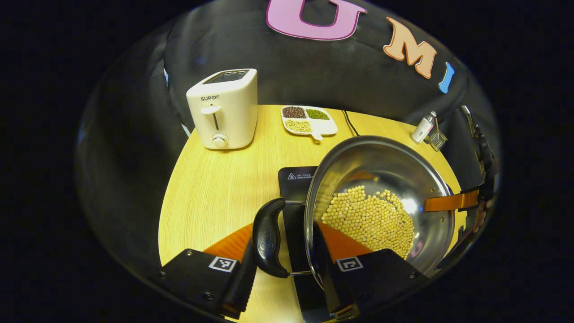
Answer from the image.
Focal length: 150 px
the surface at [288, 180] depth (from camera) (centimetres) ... 20.6
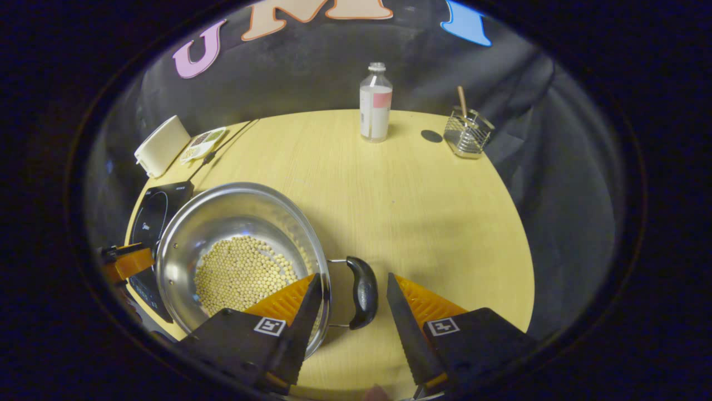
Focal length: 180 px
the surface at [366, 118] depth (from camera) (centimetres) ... 31.5
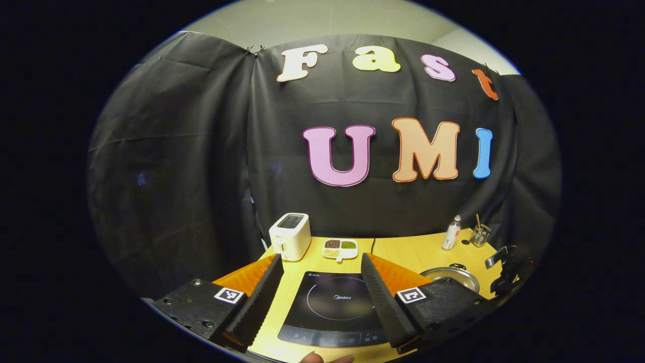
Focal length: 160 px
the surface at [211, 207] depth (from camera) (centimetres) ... 55.0
